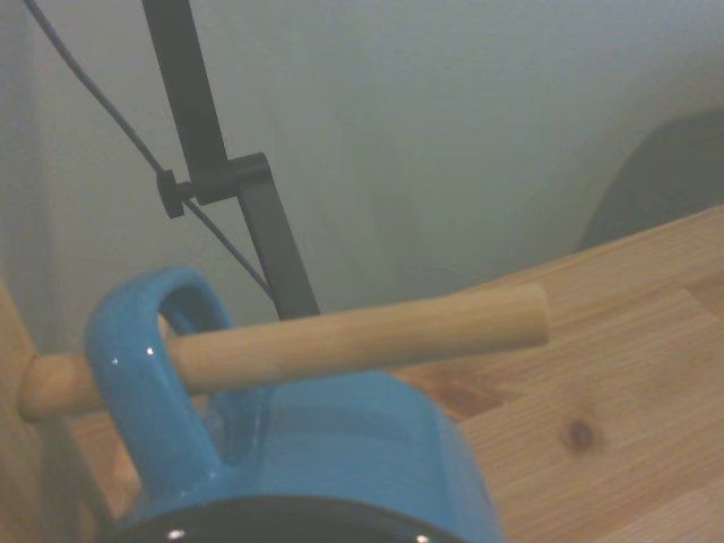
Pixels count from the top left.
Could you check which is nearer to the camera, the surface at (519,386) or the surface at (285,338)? surface at (285,338)
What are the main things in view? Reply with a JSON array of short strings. ["blue mug", "wooden peg", "wooden tabletop", "black jointed arm", "cable", "wall"]
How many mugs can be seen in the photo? There is one mug.
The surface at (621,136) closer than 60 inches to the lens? yes
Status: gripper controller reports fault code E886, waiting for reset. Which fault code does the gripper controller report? E886
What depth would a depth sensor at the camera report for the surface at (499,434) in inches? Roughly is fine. 14
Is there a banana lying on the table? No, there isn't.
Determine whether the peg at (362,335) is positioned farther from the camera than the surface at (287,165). no
